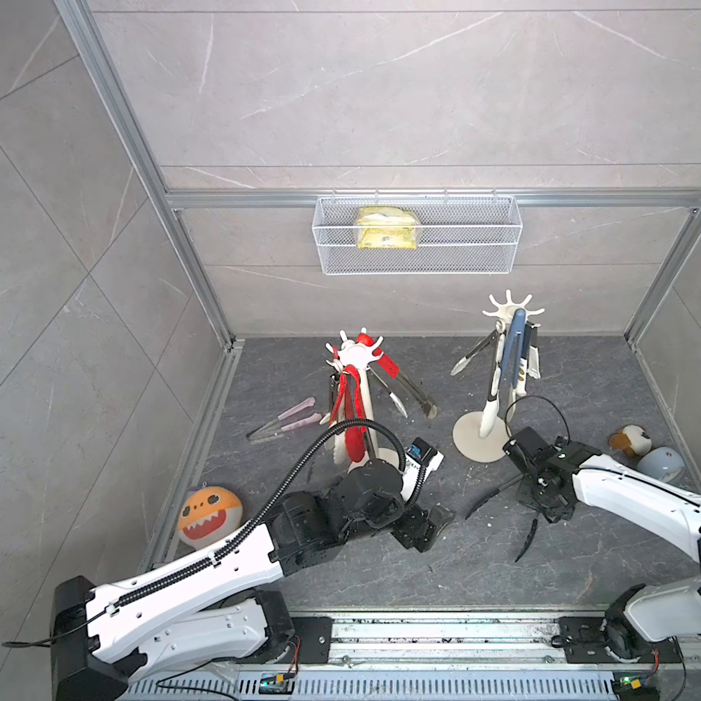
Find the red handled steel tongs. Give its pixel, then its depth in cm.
(394, 371), 75.0 cm
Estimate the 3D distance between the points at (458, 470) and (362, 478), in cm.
49.7
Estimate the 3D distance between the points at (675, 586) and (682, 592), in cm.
3.8
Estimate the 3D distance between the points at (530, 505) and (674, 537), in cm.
30.8
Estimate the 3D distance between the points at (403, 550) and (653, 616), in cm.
43.8
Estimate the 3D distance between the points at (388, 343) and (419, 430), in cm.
30.1
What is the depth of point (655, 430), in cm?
103.8
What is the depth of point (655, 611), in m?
0.59
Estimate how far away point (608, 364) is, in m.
1.17
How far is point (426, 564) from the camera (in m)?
0.84
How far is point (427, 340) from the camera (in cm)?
123.4
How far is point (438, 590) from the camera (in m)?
0.81
